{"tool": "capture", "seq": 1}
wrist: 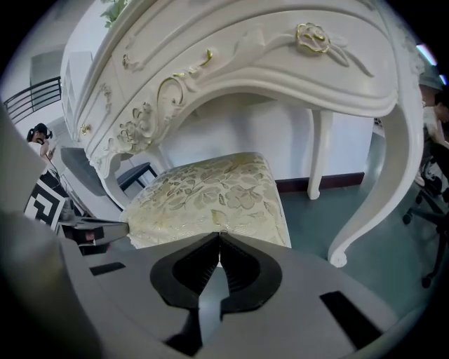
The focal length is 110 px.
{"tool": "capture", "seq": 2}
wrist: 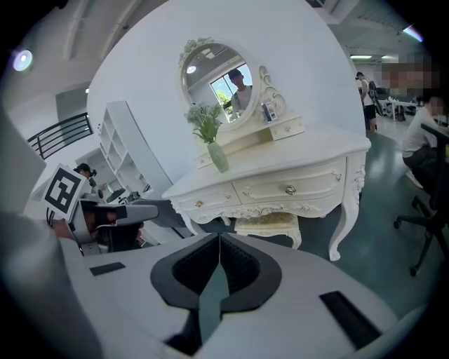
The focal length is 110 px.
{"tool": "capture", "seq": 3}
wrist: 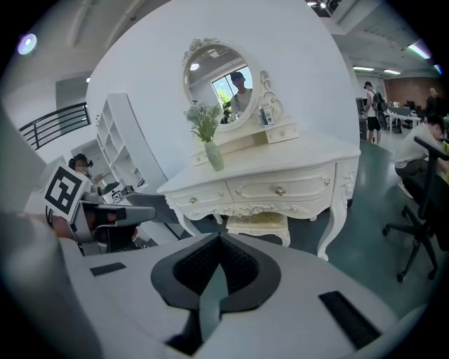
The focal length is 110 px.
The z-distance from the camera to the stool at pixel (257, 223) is 538 mm.
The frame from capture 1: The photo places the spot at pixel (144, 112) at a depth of 115 mm.
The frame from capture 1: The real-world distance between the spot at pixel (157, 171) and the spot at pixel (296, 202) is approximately 1018 mm.
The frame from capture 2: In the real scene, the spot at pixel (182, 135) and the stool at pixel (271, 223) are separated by 898 mm, point to point.
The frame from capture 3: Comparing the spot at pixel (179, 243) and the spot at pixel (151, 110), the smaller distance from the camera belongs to the spot at pixel (179, 243).
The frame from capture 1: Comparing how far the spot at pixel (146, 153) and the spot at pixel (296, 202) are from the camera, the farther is the spot at pixel (146, 153).
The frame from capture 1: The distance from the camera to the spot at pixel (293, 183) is 585 mm.
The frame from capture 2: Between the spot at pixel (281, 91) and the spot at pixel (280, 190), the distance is 560 mm.
